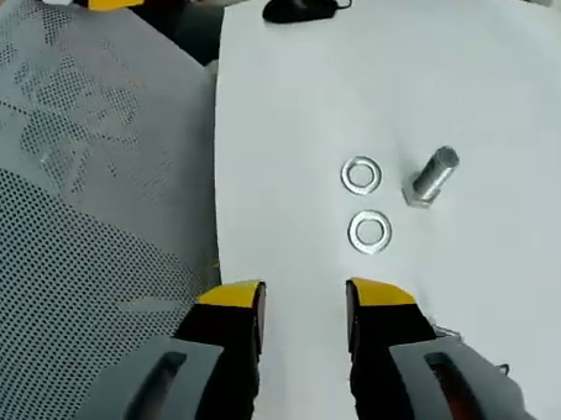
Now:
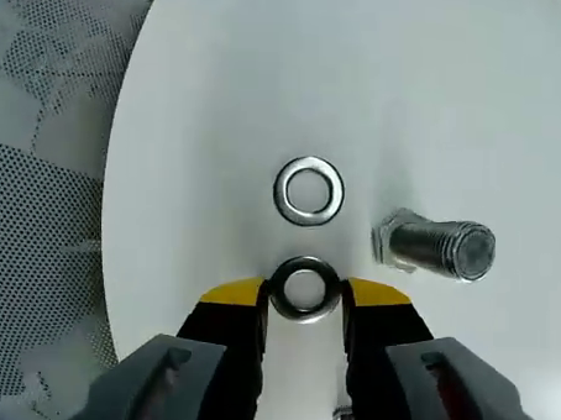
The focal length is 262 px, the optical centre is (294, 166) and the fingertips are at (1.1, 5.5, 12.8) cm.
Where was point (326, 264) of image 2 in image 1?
[379, 213]
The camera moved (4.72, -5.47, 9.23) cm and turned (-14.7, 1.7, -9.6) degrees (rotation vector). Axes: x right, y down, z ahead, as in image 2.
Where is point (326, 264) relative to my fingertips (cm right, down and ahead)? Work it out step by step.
Same point in image 1: (379, 213)
Lens distortion: small
Corrected for the turn = (379, 213) rotated by (14.7, -1.7, 9.6) degrees = (366, 158)
Parallax in y = 158 − 264 = -106 px
Pixels from centre = 158 − 166 = -8 px
Depth = (focal length × move down − pixels from centre × move ahead) ÷ parallax = (262 × (-5.47) − (-8) × 9.23) ÷ (-106) = (-1433.14 − (-73.84)) ÷ (-106) = -1359.3 ÷ (-106) = 12.8 cm
Right of the camera ≈ 1.6 cm
Down from the camera ≈ 5.1 cm
From the fingertips = (right, down, depth) − fingertips = (1.6, 5.1, 12.8) − (1.1, 5.5, 12.8) = (0.5, -0.4, 0.0) cm
Between the fingers? yes
